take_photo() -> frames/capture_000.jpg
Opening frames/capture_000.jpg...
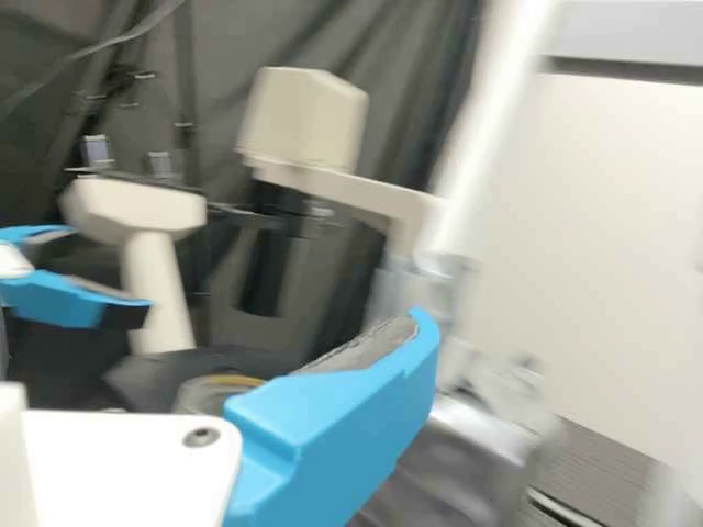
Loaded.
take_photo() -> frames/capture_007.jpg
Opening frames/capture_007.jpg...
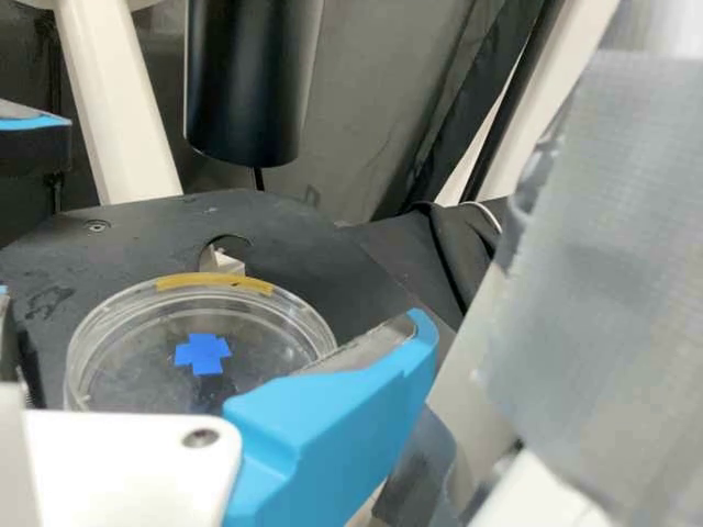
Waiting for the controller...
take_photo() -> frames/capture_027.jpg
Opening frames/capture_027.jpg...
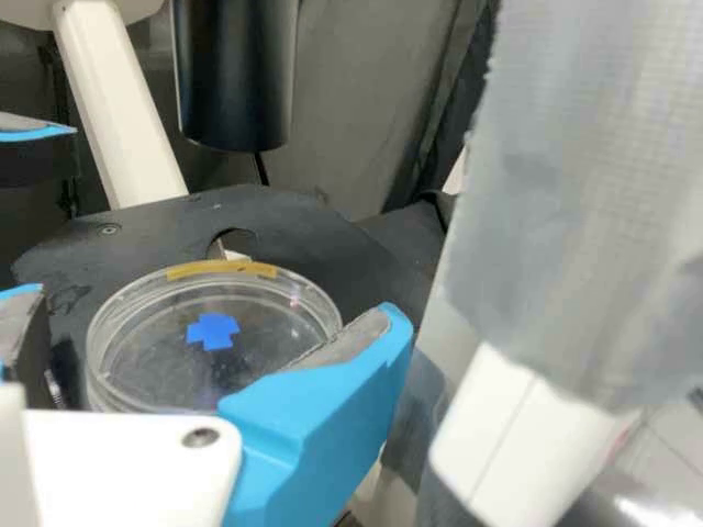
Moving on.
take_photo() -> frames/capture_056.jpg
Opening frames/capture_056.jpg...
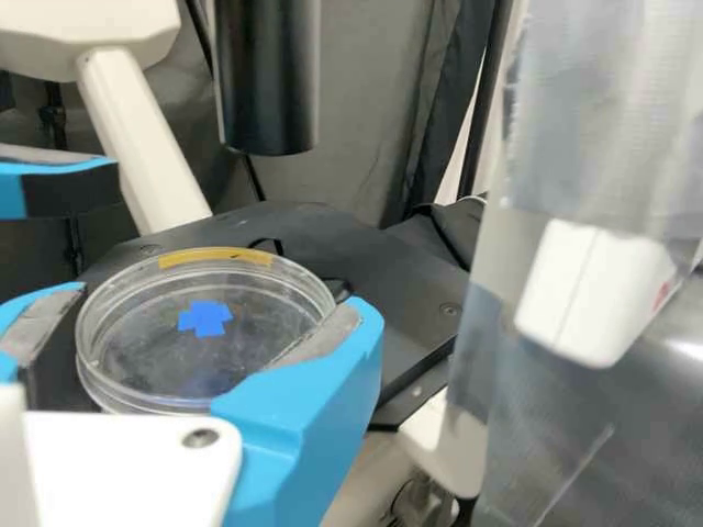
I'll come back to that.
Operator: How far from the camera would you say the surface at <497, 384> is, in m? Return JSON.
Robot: {"estimate_m": 0.139}
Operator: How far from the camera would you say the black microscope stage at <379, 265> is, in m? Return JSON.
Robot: {"estimate_m": 0.296}
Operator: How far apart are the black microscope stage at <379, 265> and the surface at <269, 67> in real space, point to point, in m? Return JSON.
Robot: {"estimate_m": 0.136}
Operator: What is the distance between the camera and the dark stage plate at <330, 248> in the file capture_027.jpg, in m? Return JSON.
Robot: {"estimate_m": 0.291}
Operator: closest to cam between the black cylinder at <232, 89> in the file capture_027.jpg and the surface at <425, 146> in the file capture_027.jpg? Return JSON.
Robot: {"estimate": "black cylinder at <232, 89> in the file capture_027.jpg"}
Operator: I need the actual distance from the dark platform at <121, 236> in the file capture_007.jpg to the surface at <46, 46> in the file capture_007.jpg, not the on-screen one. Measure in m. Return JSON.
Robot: {"estimate_m": 0.620}
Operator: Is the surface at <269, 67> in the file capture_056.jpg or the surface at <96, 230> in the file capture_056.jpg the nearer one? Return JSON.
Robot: {"estimate": "surface at <269, 67> in the file capture_056.jpg"}
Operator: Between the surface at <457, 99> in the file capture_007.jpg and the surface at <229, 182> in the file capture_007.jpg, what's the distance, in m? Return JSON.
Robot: {"estimate_m": 0.531}
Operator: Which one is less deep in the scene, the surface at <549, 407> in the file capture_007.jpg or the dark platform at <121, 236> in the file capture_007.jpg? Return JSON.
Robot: {"estimate": "surface at <549, 407> in the file capture_007.jpg"}
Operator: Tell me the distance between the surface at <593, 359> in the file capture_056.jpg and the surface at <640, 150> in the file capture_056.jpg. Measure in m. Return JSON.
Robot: {"estimate_m": 0.039}
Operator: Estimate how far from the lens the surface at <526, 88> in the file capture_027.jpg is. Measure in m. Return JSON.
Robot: {"estimate_m": 0.068}
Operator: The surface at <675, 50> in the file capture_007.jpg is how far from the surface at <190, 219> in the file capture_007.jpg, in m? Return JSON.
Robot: {"estimate_m": 0.269}
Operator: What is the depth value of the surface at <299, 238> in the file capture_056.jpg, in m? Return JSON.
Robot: {"estimate_m": 0.320}
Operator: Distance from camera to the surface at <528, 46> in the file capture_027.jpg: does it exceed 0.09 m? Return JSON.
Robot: {"estimate": false}
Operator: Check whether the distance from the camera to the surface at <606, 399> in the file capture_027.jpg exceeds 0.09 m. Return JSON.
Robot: {"estimate": false}
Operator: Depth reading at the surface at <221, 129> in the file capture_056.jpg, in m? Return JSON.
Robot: {"estimate_m": 0.225}
